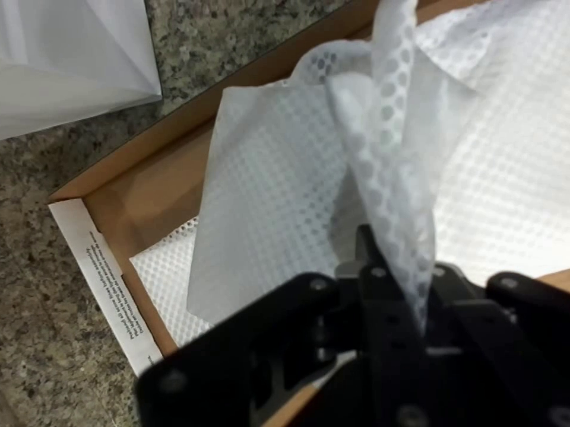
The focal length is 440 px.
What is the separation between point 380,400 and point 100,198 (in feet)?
1.23

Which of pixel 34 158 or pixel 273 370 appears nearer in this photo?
pixel 273 370

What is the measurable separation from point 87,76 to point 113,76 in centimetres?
2.7

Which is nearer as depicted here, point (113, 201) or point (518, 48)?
point (518, 48)

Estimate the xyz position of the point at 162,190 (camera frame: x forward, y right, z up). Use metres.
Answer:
(0.385, -0.105, 0.020)

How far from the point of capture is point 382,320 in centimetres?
9.6

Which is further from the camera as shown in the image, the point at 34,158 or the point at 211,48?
the point at 34,158

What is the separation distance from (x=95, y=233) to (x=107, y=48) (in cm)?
16.5

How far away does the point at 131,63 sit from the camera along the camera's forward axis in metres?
0.33

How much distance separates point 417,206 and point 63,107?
0.993 feet

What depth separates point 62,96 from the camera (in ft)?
1.02

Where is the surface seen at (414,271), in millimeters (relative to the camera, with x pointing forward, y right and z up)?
(134, 40, -18)

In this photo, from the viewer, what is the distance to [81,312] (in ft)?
1.38

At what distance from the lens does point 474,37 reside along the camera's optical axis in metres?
0.19

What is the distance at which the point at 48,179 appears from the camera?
1.359 ft

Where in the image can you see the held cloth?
[537,178]

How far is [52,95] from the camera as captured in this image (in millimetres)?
304

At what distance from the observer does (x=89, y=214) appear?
395mm
